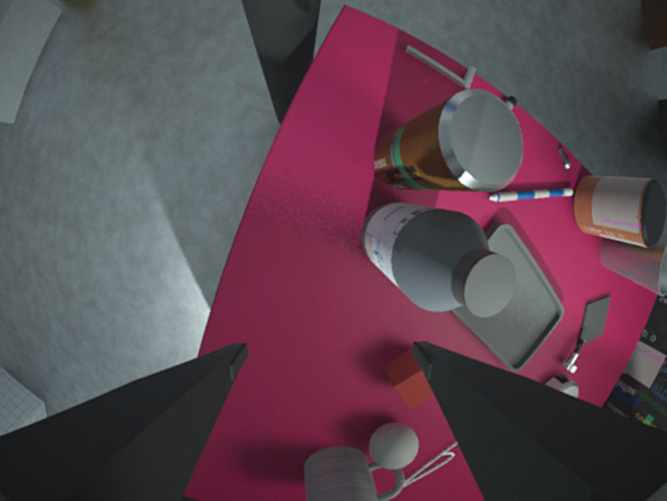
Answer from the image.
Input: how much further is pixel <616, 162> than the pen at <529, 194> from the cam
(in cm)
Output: Approx. 72.6 centimeters
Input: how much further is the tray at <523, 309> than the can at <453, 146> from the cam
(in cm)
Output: Approx. 17.7 centimeters
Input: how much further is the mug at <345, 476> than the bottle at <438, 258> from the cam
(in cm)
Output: Approx. 12.3 centimeters
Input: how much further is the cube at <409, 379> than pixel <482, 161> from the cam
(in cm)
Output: Approx. 13.1 centimeters
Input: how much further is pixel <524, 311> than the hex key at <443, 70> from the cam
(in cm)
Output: Approx. 6.7 centimeters
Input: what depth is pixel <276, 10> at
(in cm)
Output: Approx. 22.6 centimeters
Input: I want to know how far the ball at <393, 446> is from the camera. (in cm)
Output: Approx. 26.7 centimeters
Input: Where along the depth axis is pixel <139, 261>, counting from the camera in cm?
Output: Approx. 85.5 centimeters
